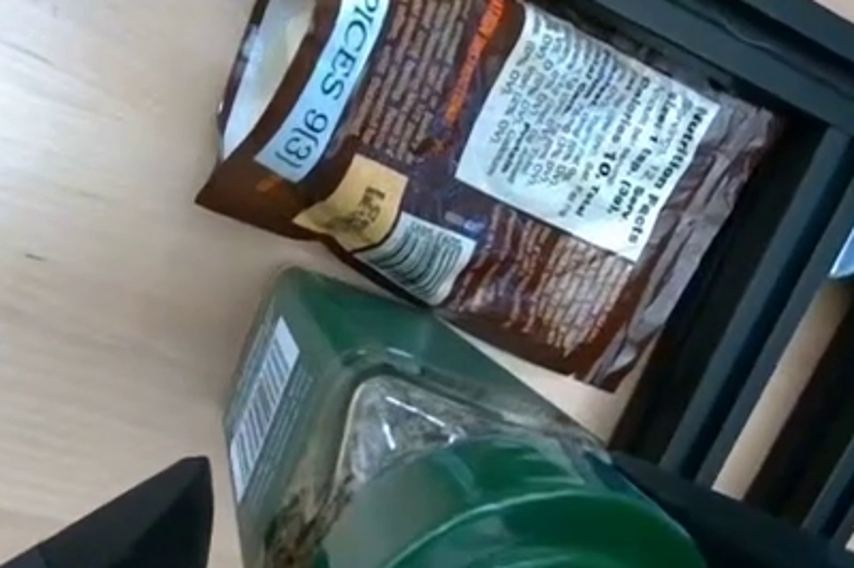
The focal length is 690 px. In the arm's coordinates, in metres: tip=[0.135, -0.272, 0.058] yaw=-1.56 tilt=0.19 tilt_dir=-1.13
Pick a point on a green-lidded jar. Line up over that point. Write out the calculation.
Green-lidded jar: pixel (507, 566)
Where the gripper would land: (399, 490)
Error right in the picture ≈ -0.002 m
Error up in the picture ≈ 0.013 m, after correcting for the viewing angle (in raw pixels, the point is below the landing spot)
Picture right, in the arm's axes = (cos(yaw), sin(yaw)) = (cos(-1.56), sin(-1.56)) = (0.011, -1.000)
Picture up, in the arm's axes = (-sin(yaw), cos(yaw)) = (1.000, 0.011)
Move = error right × picture right + error up × picture up = -0.002 × (0.011, -1.000) + 0.013 × (1.000, 0.011) = (0.013, 0.002) m
New position = tip + move = (0.135, -0.272) + (0.013, 0.002) = (0.148, -0.270) m
Distance to move = √(0.013² + 0.002²) = 0.013 m
Already lined up (within 0.02 m)? 0.013 < 0.02, so yes
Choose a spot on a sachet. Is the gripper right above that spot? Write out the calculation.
Sachet: pixel (507, 163)
Where the gripper would land: (399, 490)
Error right in the picture ≈ 0.038 m
Error up in the picture ≈ 0.051 m
Picture right, in the arm's axes = (cos(yaw), sin(yaw)) = (cos(-1.56), sin(-1.56)) = (0.011, -1.000)
Picture up, in the arm's axes = (-sin(yaw), cos(yaw)) = (1.000, 0.011)
Move = error right × picture right + error up × picture up = 0.038 × (0.011, -1.000) + 0.051 × (1.000, 0.011) = (0.051, -0.037) m
New position = tip + move = (0.135, -0.272) + (0.051, -0.037) = (0.186, -0.309) m
Distance to move = √(0.051² + (-0.037)²) = 0.063 m
Lined up (within 0.02 m)? 0.063 ≥ 0.02, so no
